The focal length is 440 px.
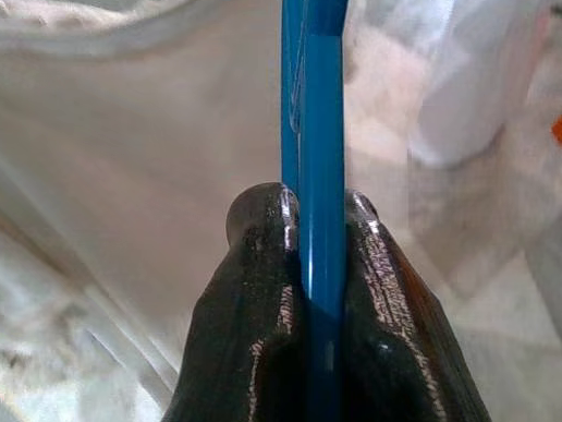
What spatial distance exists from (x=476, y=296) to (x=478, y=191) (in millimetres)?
205

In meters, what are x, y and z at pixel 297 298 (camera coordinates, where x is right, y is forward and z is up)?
(0.002, 0.061, -0.012)

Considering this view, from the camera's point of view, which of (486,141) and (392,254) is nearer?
(392,254)

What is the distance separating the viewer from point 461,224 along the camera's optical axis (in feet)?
2.570

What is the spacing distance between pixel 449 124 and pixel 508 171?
0.484ft

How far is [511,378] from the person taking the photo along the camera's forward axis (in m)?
0.650

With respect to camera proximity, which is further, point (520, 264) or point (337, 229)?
point (520, 264)

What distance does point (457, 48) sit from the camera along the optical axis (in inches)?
25.73

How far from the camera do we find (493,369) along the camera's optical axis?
65.8 centimetres

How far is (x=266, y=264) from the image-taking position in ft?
0.213

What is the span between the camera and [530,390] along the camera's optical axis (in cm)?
64.0

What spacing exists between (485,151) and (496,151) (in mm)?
21

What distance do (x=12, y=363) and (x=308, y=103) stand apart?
2.844 feet

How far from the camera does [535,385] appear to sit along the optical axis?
64.2cm

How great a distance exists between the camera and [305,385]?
6.1 centimetres

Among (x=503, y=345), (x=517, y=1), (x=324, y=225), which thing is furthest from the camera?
(x=503, y=345)

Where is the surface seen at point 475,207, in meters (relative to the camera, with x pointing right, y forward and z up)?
(0.355, 0.796, 0.005)

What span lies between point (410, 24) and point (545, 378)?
2.624 feet

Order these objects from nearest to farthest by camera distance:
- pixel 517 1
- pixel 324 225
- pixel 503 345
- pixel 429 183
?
1. pixel 324 225
2. pixel 517 1
3. pixel 503 345
4. pixel 429 183

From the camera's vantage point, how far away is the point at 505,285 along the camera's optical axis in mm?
717

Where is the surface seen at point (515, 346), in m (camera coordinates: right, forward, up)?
(0.360, 0.670, -0.207)

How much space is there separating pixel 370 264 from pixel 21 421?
834 millimetres
